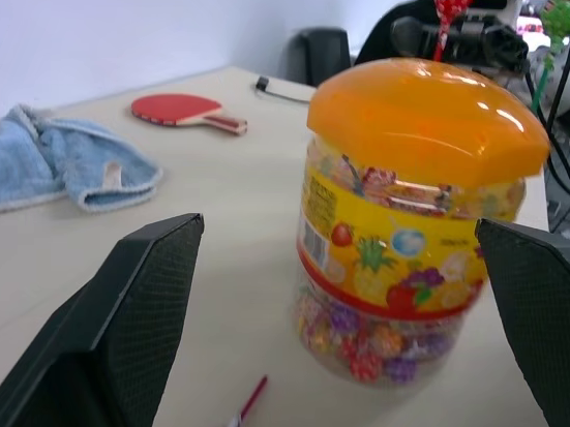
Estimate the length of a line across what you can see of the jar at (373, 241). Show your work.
Actual size ≈ 20.8 cm
Edge pixels: (317, 358), (457, 68)
Size in the image = √((457 − 317)² + (358 − 68)²) = 322 px
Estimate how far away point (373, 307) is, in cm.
23.3
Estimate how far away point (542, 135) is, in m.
0.197
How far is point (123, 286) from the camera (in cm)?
6.3
